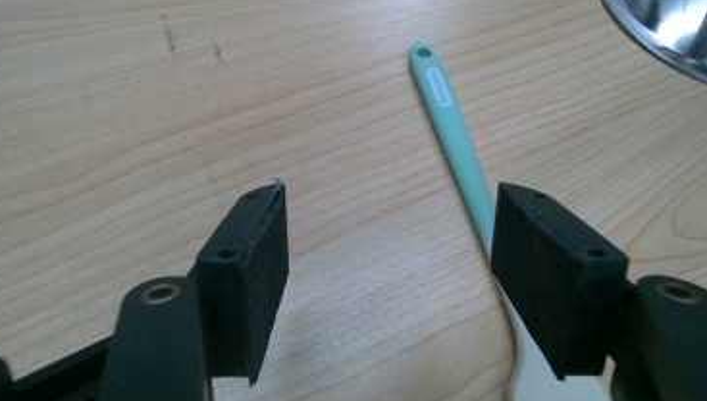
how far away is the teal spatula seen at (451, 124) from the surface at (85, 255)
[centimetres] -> approximately 15.6 centimeters
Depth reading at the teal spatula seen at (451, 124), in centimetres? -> approximately 18.4 centimeters
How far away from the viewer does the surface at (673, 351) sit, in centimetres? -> approximately 5.4 centimeters
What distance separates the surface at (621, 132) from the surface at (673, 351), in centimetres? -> approximately 17.3 centimeters
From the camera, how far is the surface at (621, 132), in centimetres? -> approximately 19.6 centimeters
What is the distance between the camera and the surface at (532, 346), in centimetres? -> approximately 14.3 centimeters
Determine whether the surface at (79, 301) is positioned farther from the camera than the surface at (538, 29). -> no
